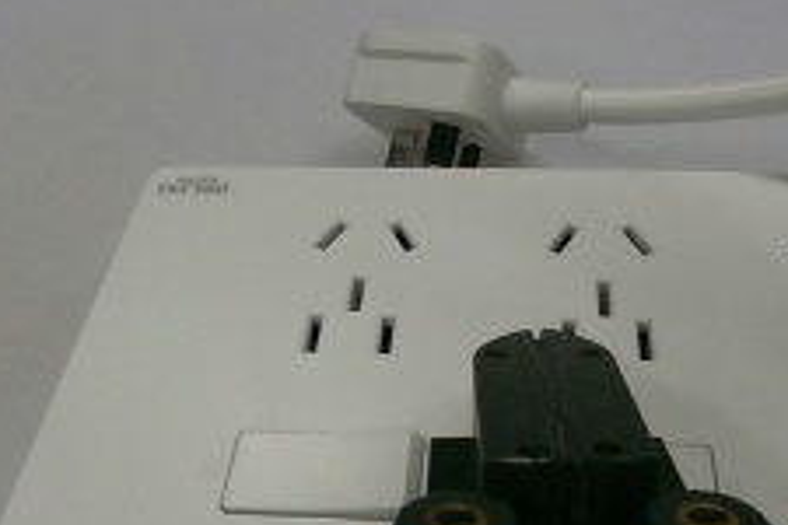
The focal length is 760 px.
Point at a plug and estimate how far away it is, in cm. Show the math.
Position in the image: (439, 89)
Opposite edges: (348, 98), (579, 98)
Apparent size = 579 - 348 = 231 px
True size: about 4.9 cm
Distance from the camera = focal length * true size / apparent size = 760 * 4.9 / 231 = 16.1 cm
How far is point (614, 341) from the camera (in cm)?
12.7
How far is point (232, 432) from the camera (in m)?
0.120
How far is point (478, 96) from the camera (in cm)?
15.4
